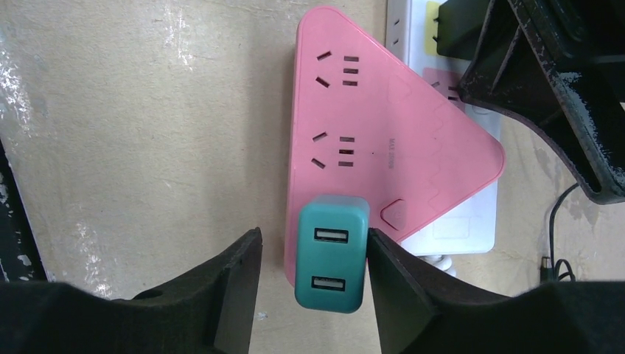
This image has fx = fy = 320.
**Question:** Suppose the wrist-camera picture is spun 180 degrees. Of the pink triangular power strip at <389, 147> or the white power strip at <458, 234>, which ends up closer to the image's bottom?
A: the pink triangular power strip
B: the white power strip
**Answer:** A: the pink triangular power strip

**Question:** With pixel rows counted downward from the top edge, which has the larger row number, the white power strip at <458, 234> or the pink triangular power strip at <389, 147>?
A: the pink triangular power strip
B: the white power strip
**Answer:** B: the white power strip

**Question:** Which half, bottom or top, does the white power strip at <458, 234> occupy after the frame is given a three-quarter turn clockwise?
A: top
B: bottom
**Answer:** A: top

